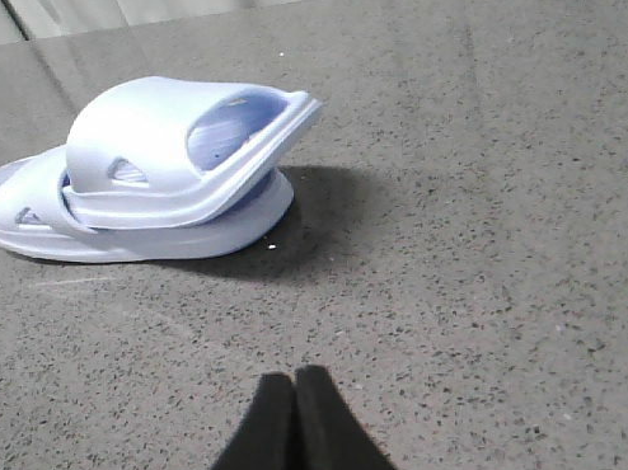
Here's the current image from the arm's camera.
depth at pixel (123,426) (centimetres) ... 28
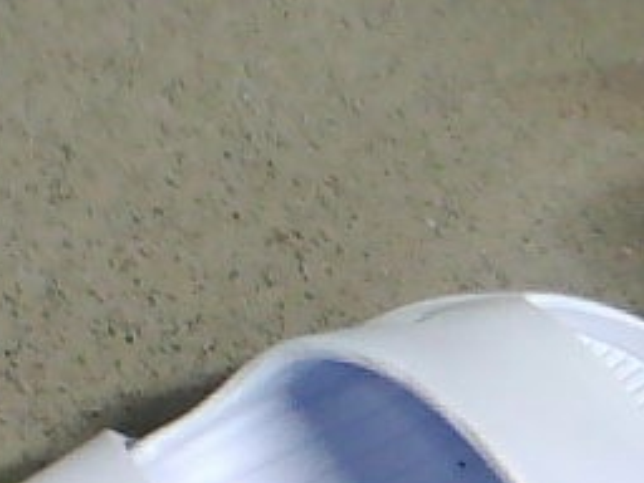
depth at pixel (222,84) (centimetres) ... 44
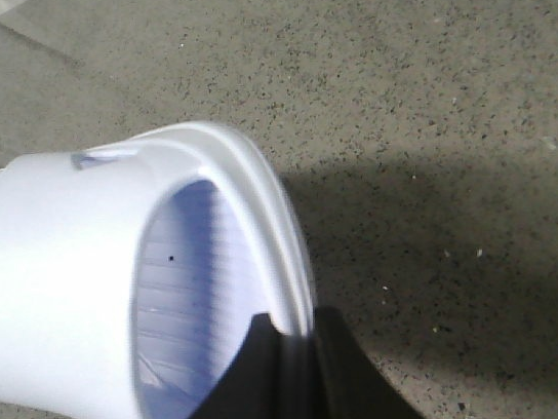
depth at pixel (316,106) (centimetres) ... 34
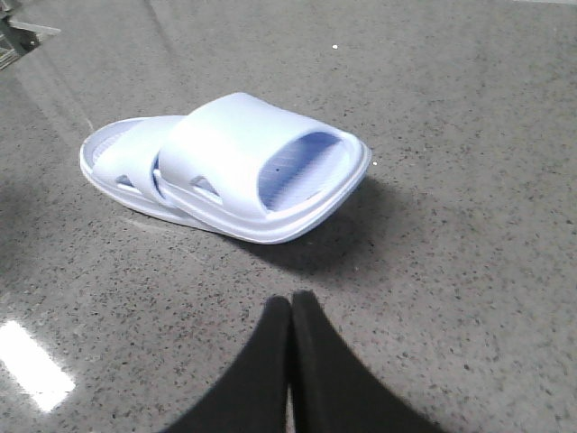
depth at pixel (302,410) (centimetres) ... 8
